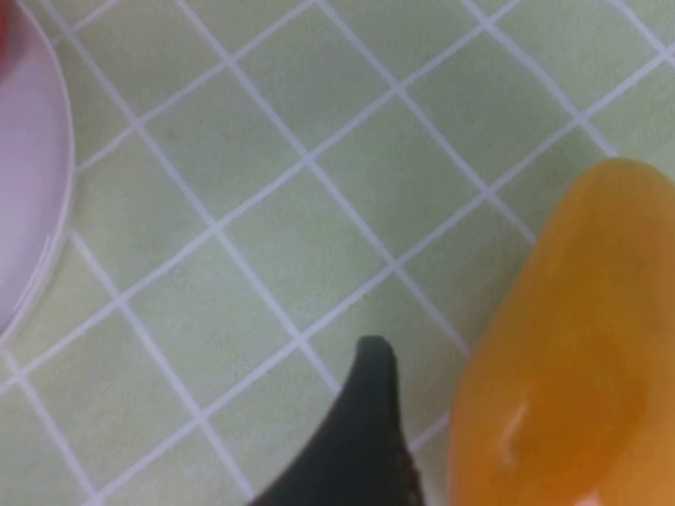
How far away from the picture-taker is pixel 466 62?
216mm

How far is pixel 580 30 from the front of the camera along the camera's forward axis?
0.711 ft

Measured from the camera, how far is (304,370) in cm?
19.8

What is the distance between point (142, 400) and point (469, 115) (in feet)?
0.460

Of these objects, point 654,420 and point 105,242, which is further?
point 105,242

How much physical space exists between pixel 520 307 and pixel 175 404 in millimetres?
109

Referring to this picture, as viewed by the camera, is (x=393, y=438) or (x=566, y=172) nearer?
(x=393, y=438)

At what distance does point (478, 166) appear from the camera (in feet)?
0.683

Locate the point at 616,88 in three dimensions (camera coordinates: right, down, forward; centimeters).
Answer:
(9.5, -5.7, 21.2)

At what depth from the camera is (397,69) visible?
217 mm

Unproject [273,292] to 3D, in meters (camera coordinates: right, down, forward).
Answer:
(-0.018, 0.010, 0.204)

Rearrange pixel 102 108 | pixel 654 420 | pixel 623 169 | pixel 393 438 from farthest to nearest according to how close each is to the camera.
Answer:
pixel 102 108 > pixel 623 169 > pixel 654 420 > pixel 393 438

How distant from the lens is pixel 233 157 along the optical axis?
0.214 metres

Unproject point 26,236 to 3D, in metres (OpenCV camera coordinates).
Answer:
(-0.098, -0.008, 0.209)

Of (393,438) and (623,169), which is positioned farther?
(623,169)

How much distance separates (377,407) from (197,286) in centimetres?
13.0

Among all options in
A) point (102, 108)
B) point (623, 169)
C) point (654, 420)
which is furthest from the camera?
point (102, 108)

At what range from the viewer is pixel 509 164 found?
0.208m

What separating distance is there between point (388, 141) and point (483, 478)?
0.115 m

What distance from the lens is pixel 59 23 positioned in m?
0.228

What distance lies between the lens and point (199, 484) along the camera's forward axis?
19.2 cm

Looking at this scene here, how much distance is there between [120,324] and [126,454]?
0.040 meters

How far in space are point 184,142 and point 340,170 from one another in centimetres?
5.4
